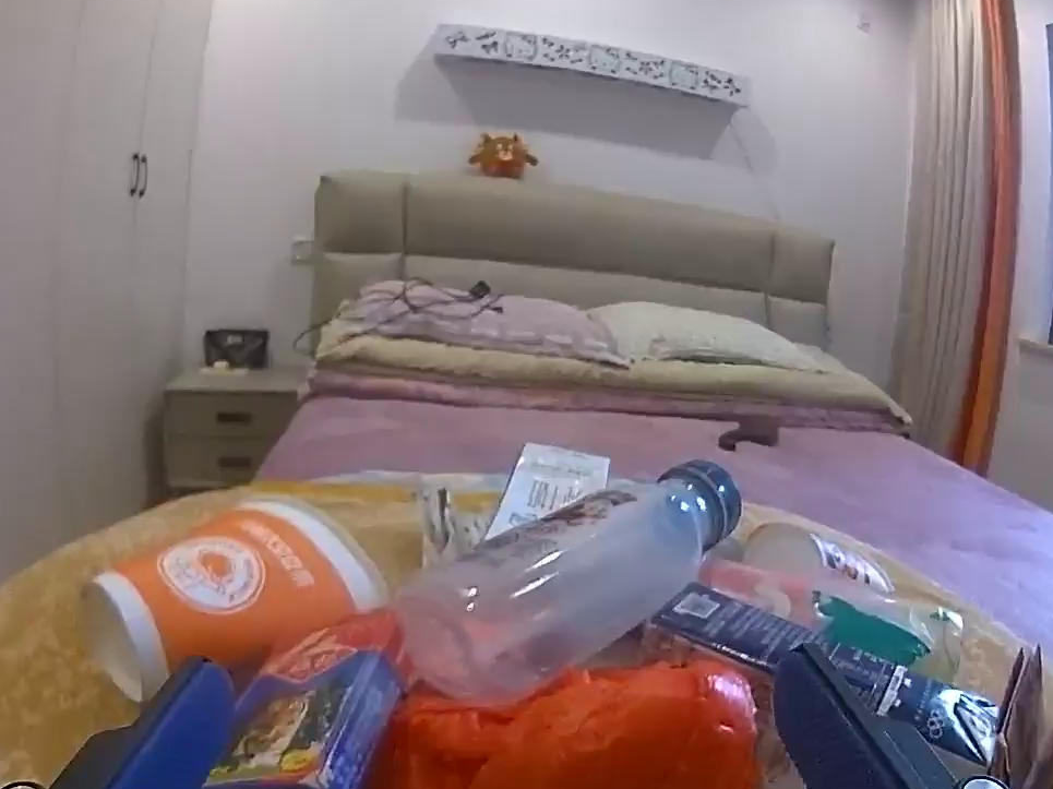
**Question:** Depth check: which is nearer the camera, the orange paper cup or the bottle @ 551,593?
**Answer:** bottle

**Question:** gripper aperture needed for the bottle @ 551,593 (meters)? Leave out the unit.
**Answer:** 0.051

